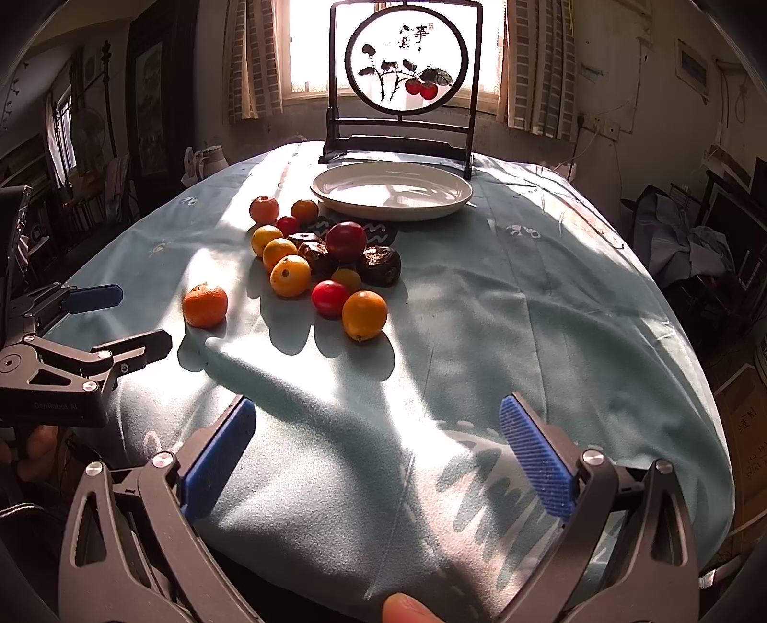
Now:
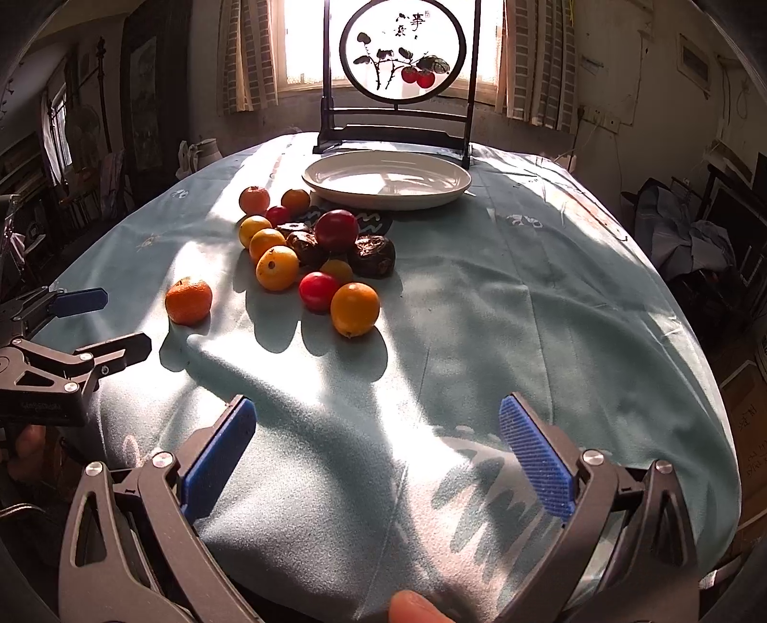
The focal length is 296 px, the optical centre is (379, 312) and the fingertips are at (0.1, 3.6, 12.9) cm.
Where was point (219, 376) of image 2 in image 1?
[238, 376]
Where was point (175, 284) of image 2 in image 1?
[192, 290]
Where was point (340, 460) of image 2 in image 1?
[354, 449]
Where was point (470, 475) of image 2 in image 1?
[470, 463]
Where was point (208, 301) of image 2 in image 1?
[225, 306]
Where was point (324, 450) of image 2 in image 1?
[339, 440]
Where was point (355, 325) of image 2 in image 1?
[364, 330]
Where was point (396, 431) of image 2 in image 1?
[404, 424]
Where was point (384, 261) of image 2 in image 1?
[390, 270]
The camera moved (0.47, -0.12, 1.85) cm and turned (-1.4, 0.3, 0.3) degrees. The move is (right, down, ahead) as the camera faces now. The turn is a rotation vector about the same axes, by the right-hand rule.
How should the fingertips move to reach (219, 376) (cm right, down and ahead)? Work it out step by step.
In image 1: (238, 376)
Lens distortion: too large to triangulate
Estimated depth ≈ 16.9 cm
Right of the camera ≈ -10.4 cm
Down from the camera ≈ 4.2 cm
From the fingertips = (right, down, depth) - fingertips = (-10.4, 4.2, 16.9) - (0.1, 3.6, 12.9) = (-10.5, 0.6, 4.0) cm
Is that point where the fingertips would close? no
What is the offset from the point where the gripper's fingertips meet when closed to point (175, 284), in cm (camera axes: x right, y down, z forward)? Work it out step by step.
In image 1: (192, 290)
Lens distortion: too large to triangulate
Estimated depth ≈ 21.0 cm
Right of the camera ≈ -17.6 cm
Down from the camera ≈ -2.4 cm
From the fingertips = (right, down, depth) - fingertips = (-17.6, -2.4, 21.0) - (0.1, 3.6, 12.9) = (-17.7, -6.0, 8.1) cm
Is that point where the fingertips would close? no
